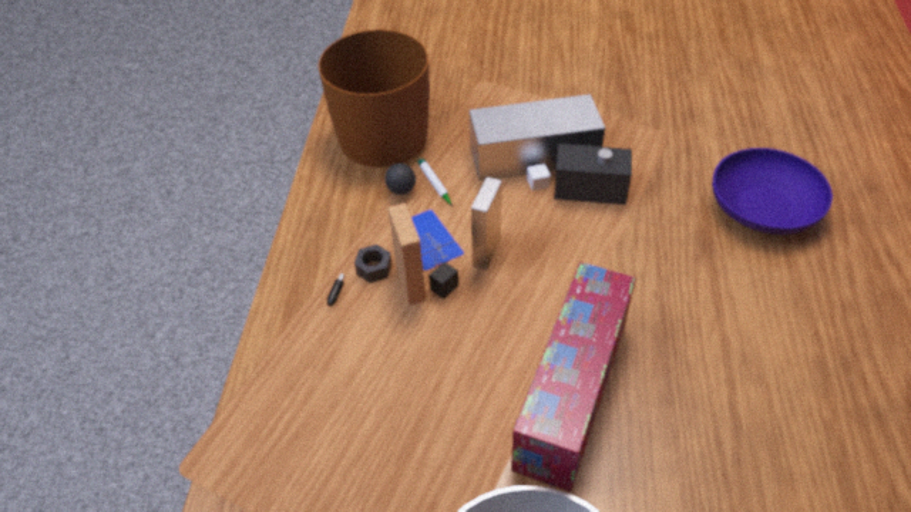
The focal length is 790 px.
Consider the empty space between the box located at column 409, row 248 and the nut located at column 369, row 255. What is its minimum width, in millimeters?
6
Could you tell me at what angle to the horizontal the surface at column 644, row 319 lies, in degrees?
0
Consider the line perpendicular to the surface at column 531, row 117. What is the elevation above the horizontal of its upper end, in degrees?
90
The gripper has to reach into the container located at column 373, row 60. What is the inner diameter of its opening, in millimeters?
135
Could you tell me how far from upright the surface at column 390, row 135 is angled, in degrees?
4
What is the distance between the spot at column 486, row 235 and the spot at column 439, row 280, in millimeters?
73
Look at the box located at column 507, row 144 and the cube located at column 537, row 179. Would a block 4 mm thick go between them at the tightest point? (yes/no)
yes
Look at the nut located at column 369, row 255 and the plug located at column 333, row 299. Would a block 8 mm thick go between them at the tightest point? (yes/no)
yes
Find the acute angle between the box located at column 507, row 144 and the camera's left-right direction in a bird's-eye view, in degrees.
9
